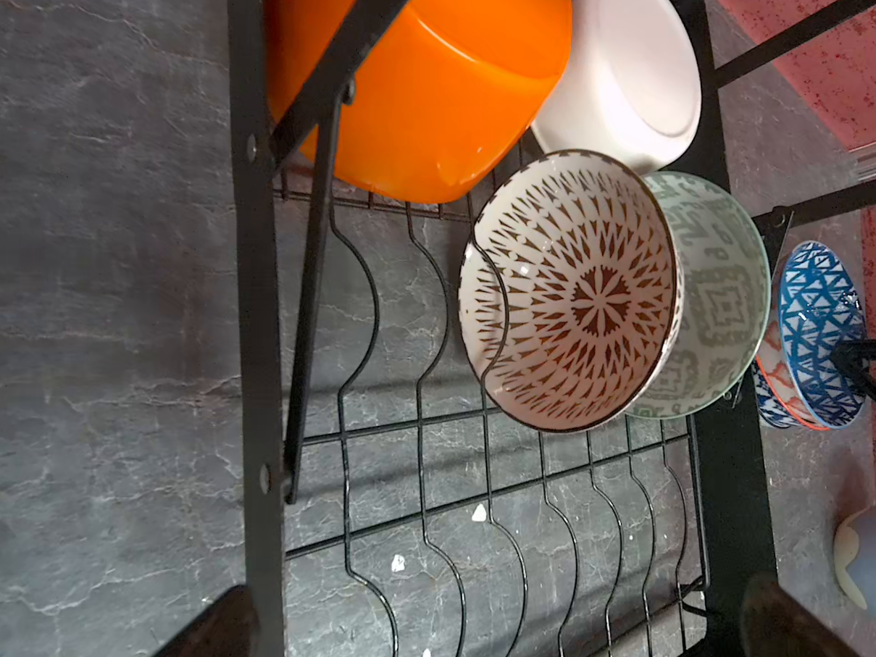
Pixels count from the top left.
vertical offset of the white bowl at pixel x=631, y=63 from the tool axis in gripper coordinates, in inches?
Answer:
In the gripper frame, the vertical correction needed to align with the white bowl at pixel x=631, y=63 is 3.5 in up.
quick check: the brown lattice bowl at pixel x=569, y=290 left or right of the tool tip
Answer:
Hmm, right.
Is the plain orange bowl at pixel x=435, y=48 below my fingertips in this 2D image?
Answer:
Nope.
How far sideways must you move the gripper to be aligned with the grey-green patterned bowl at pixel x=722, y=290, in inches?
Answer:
4.9 in right, roughly.
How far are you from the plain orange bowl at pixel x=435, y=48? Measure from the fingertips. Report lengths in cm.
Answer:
The fingertips are 14.4 cm from the plain orange bowl at pixel x=435, y=48.
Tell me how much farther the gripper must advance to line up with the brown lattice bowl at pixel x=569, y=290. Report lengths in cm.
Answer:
The brown lattice bowl at pixel x=569, y=290: 17.8 cm.
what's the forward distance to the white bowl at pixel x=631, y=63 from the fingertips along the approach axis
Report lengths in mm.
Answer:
It's 219 mm.
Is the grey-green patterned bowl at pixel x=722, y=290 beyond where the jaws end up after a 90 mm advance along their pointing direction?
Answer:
Yep
